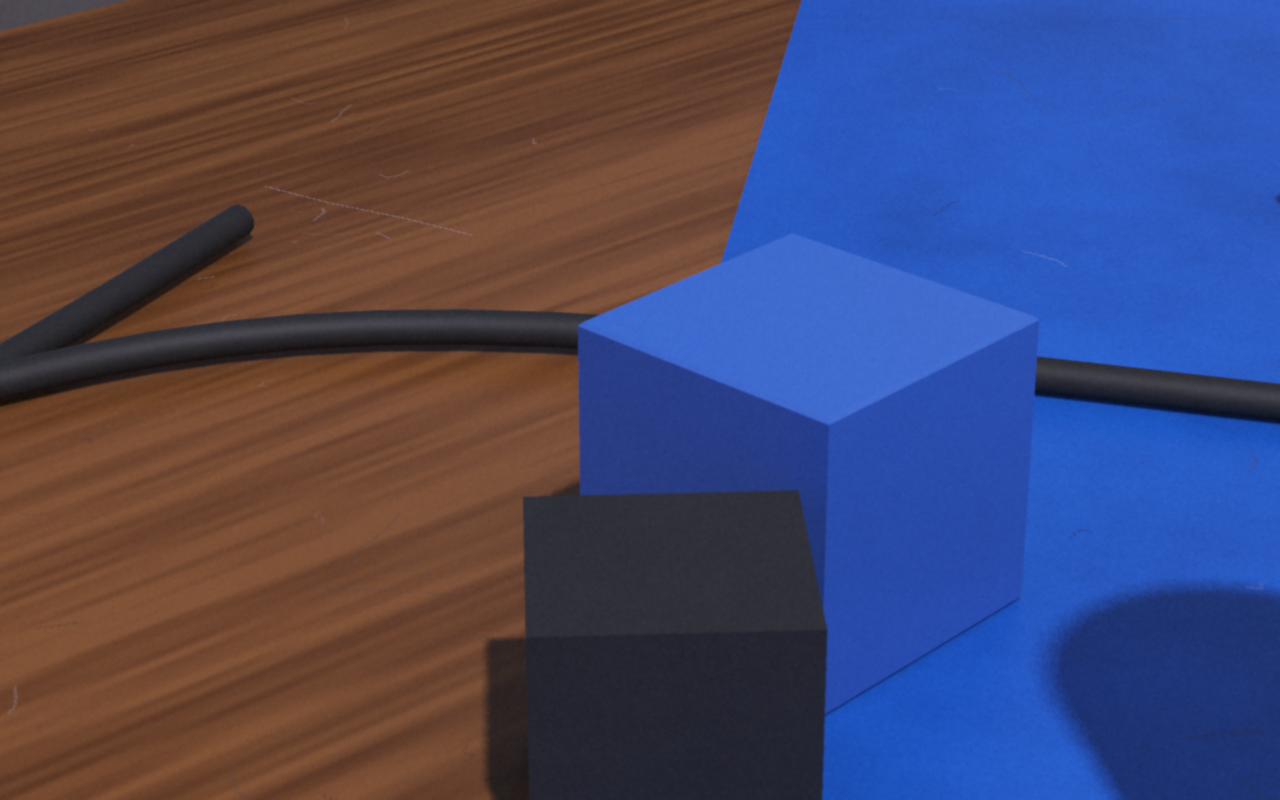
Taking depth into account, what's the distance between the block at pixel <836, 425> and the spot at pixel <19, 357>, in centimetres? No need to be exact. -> 19 centimeters
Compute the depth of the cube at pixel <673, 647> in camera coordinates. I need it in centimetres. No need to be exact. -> 36 centimeters
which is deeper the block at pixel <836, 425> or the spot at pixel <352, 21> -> the spot at pixel <352, 21>
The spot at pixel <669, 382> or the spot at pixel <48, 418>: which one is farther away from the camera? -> the spot at pixel <48, 418>
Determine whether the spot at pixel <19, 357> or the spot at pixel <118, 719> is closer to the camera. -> the spot at pixel <118, 719>
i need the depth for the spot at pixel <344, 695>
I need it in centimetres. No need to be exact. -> 42 centimeters
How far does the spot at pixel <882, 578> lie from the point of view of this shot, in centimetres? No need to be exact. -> 41 centimeters
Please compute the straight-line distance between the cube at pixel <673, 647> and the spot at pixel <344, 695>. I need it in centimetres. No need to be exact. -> 8 centimeters
